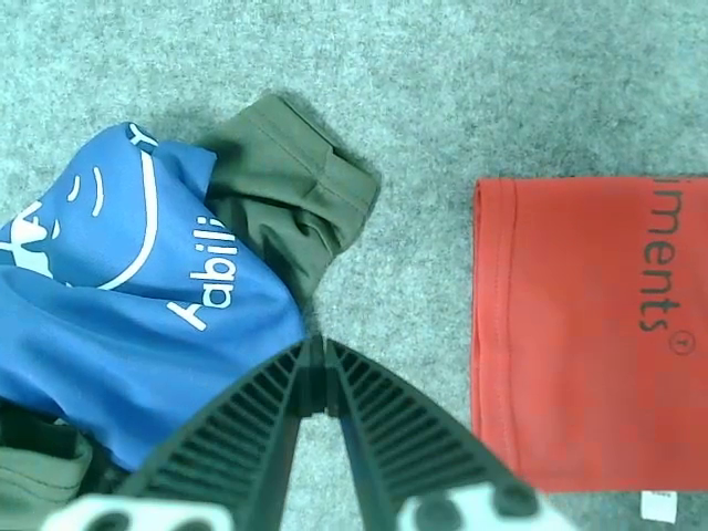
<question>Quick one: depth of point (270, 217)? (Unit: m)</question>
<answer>About 0.232 m.</answer>
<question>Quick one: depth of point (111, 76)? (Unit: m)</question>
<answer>About 0.258 m.</answer>
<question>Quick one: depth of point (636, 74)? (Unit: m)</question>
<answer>About 0.236 m.</answer>
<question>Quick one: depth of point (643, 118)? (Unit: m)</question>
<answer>About 0.237 m.</answer>
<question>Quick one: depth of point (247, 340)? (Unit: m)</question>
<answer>About 0.229 m.</answer>
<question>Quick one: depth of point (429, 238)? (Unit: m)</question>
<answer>About 0.247 m.</answer>
